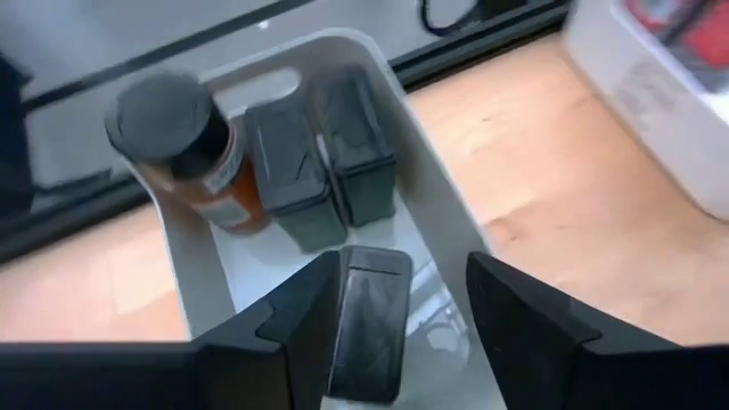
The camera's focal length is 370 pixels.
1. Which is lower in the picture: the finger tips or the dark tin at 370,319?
The dark tin at 370,319 is lower in the picture.
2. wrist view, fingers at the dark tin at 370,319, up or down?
Head down to aim at the dark tin at 370,319.
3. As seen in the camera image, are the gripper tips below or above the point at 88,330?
In the camera image, the gripper tips are above the point at 88,330.
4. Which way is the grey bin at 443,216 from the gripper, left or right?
right
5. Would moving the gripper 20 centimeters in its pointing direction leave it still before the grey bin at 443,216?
Nope.
